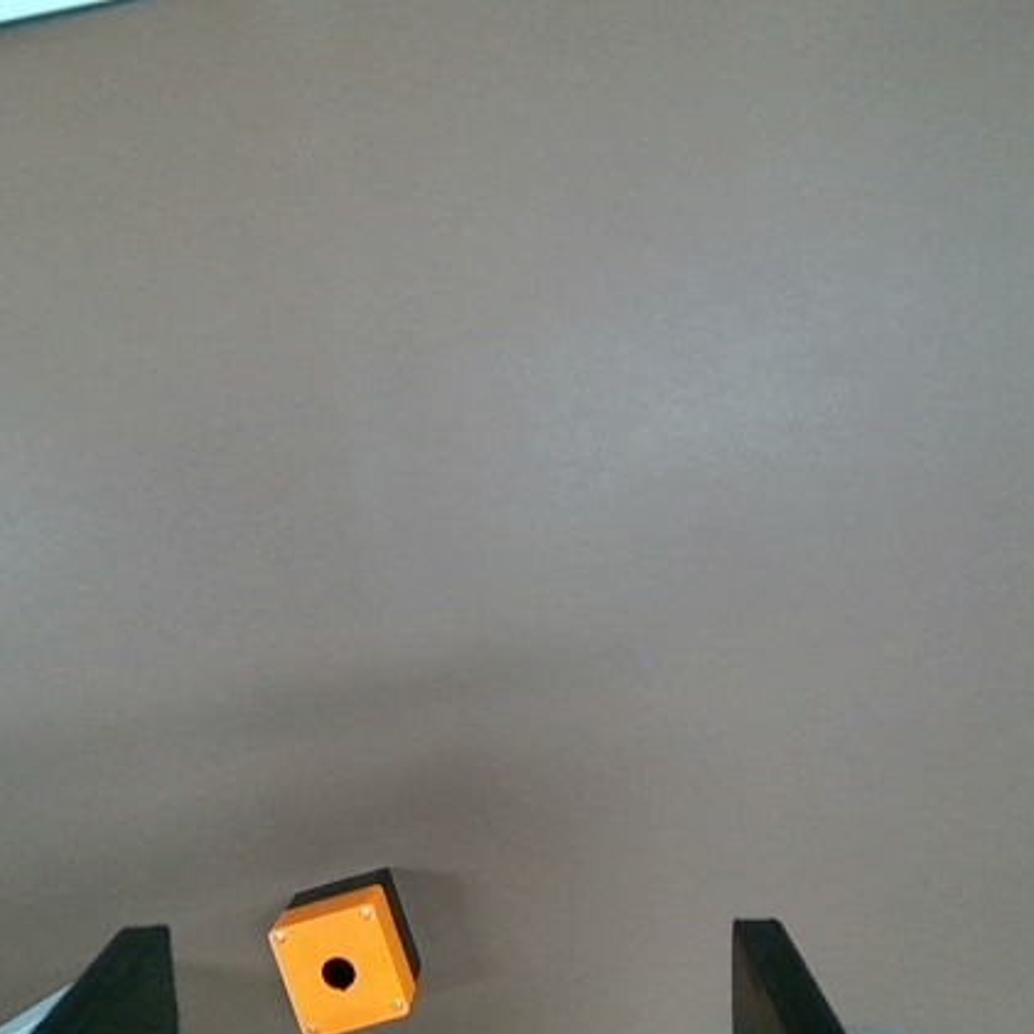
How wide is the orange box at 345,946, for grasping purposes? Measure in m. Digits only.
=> 0.085
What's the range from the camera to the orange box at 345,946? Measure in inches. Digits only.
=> 24.1
